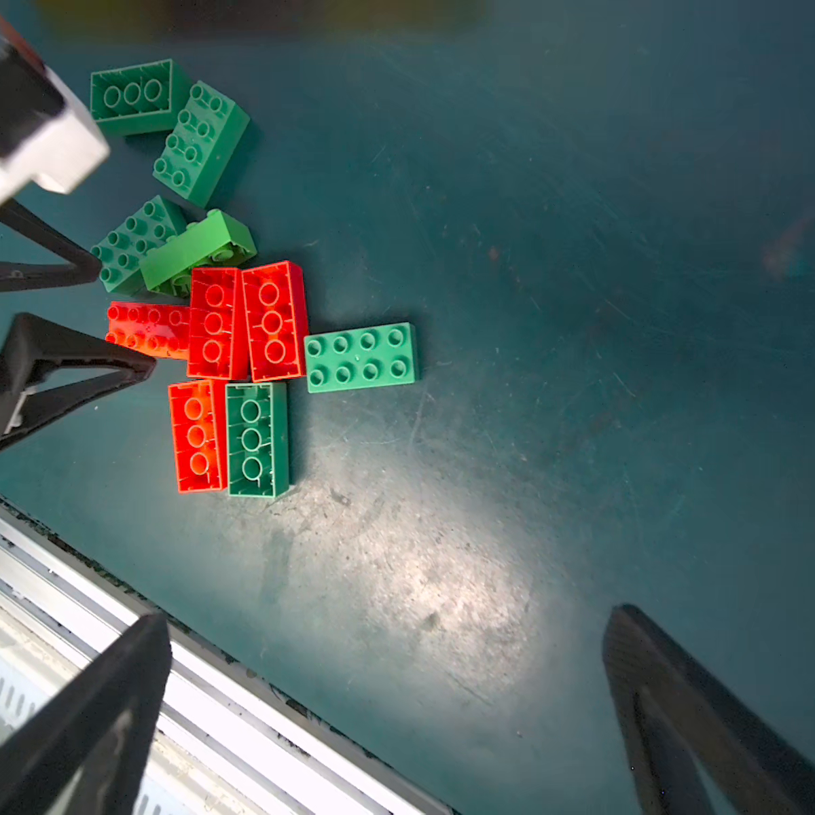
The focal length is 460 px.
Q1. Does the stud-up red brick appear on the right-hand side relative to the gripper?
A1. Nope.

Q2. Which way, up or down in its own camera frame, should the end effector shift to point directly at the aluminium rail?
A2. down

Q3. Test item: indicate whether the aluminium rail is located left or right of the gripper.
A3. left

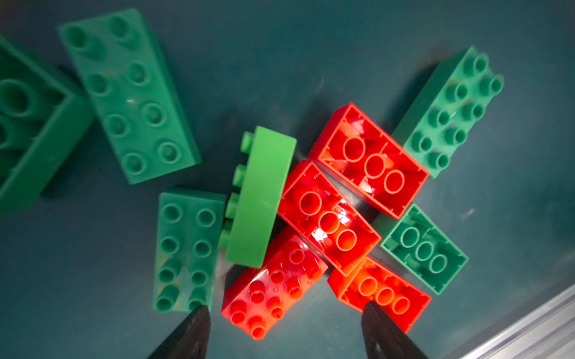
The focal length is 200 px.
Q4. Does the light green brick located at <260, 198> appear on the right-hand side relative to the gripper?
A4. Nope.

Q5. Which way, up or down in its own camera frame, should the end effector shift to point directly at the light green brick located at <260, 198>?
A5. up

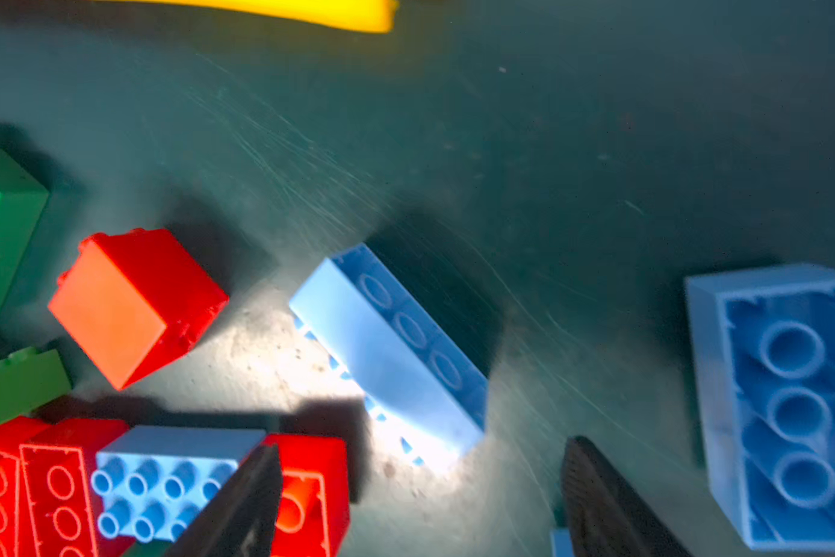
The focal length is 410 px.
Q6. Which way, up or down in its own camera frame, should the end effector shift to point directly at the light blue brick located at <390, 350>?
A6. up

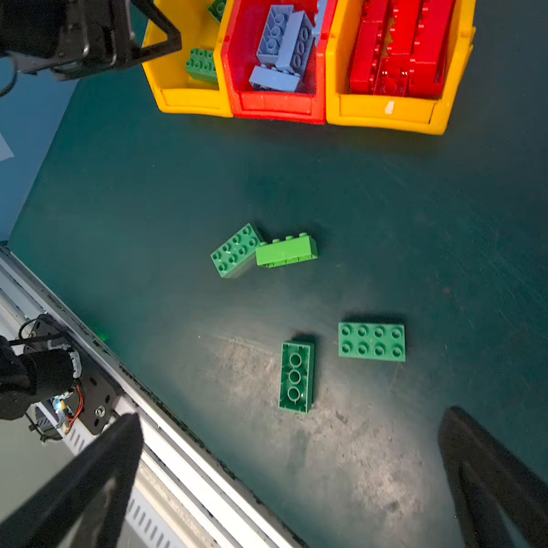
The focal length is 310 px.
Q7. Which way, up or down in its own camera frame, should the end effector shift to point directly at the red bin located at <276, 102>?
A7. up

